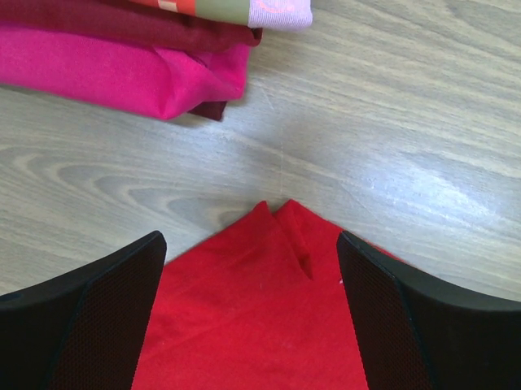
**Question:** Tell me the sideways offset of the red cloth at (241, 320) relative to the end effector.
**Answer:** 0.3 in to the left.

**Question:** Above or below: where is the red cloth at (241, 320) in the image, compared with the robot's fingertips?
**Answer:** Below.

